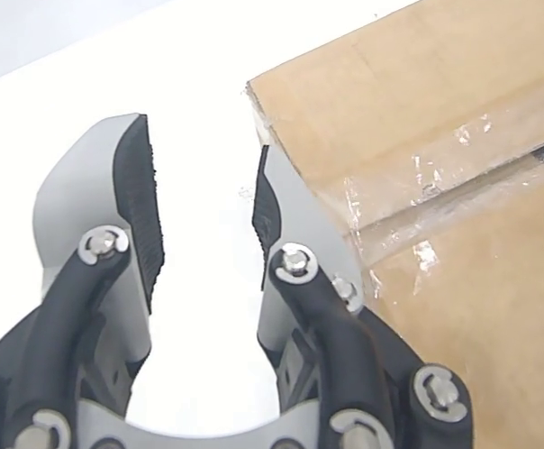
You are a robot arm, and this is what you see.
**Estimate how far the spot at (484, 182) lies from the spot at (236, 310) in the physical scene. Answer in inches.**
Approx. 9.1 in

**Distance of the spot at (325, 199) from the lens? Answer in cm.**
Approx. 24.7 cm

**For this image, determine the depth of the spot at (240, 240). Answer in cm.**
Approx. 41.1 cm

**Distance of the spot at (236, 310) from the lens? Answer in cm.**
Approx. 39.4 cm

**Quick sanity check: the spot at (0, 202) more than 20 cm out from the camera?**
Yes

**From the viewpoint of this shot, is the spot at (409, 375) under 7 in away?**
Yes

